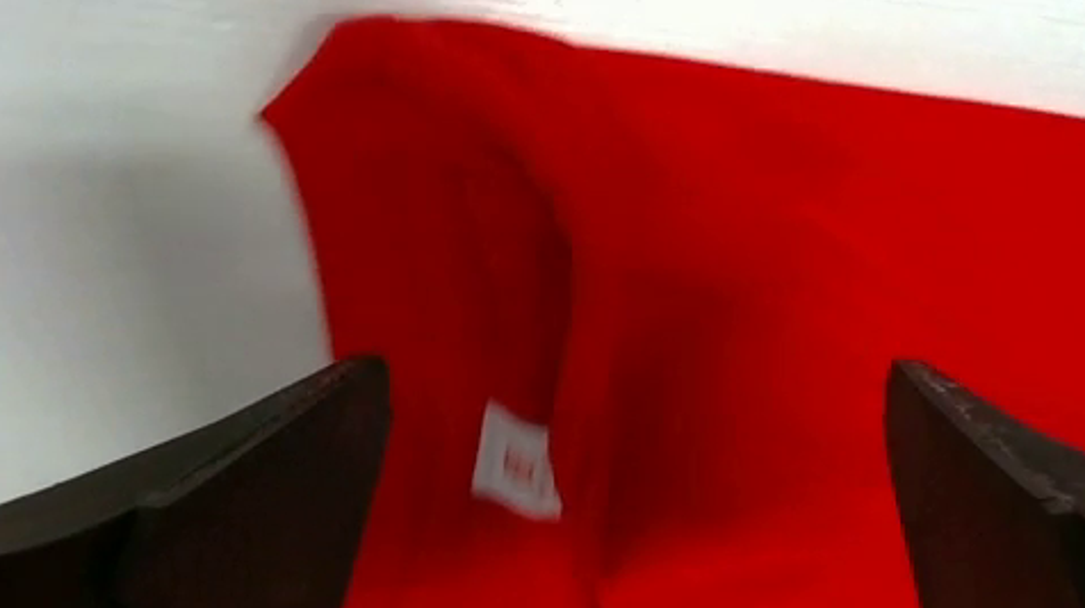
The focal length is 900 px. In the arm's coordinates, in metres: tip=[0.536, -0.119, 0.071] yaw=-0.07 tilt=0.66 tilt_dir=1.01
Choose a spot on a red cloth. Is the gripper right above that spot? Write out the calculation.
Red cloth: at (673, 258)
Going straight down, the gripper lands at: (569, 295)
Gap right in the picture: about 0.025 m
Gap up in the picture: about 0.005 m
Picture right, in the arm's axes = (cos(yaw), sin(yaw)) = (cos(-0.07), sin(-0.07)) = (0.998, -0.070)
Picture up, in the arm's axes = (-sin(yaw), cos(yaw)) = (0.070, 0.998)
Move = gap right * picture right + gap up * picture up = 0.025 * (0.998, -0.070) + 0.005 * (0.070, 0.998) = (0.025, 0.003) m
Target = tip + move = (0.536, -0.119) + (0.025, 0.003) = (0.561, -0.116) m
Distance to move = sqrt(0.025^2 + 0.003^2) = 0.025 m
Lined up (within 0.02 m)? 0.025 >= 0.02, so no
